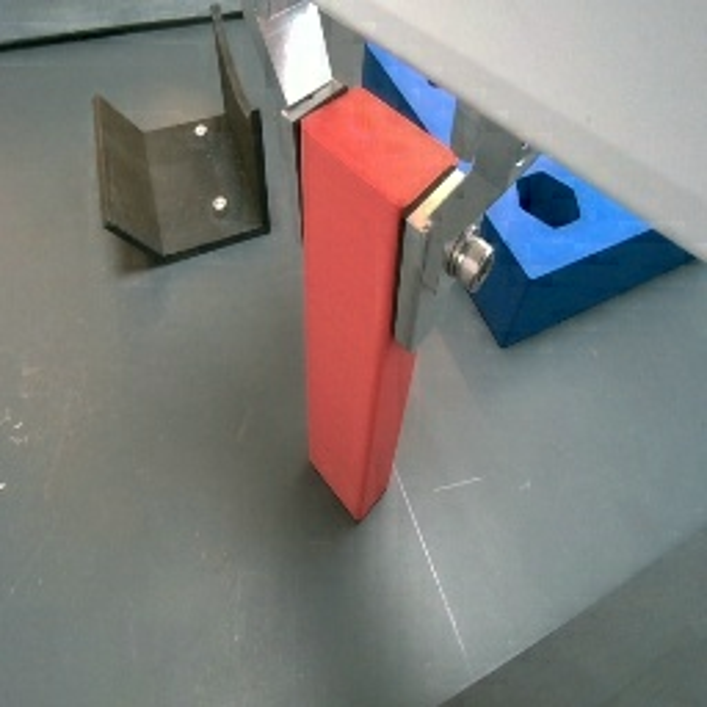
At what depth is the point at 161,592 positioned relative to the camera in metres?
0.206

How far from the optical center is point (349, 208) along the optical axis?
0.127m

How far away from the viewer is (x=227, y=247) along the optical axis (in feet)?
1.031

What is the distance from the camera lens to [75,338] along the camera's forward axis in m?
0.271

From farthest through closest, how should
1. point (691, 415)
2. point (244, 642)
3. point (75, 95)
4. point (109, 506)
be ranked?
point (75, 95) → point (691, 415) → point (109, 506) → point (244, 642)

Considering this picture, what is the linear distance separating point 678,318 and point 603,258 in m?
0.090

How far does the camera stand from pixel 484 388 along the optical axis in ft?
0.886

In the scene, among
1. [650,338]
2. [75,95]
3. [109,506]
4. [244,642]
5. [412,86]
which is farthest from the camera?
[75,95]

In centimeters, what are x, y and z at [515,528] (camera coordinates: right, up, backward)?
(9.1, -7.1, -23.0)

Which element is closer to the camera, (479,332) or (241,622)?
(241,622)

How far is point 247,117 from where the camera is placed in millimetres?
280

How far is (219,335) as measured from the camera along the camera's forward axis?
278 millimetres

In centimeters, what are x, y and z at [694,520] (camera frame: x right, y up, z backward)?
(19.4, -7.0, -23.8)

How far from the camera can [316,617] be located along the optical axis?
205mm

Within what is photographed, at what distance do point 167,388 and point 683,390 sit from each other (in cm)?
32.8

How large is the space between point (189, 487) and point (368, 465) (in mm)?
103

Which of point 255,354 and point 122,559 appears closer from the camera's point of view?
point 122,559

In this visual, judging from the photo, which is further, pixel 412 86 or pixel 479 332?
pixel 412 86

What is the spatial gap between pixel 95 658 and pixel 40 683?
0.022 metres

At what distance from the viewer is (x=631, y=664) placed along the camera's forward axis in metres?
0.179

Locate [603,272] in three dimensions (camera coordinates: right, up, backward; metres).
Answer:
(0.169, 0.040, -0.280)

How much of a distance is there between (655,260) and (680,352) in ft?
0.169

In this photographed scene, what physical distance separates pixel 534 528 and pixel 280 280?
7.76 inches
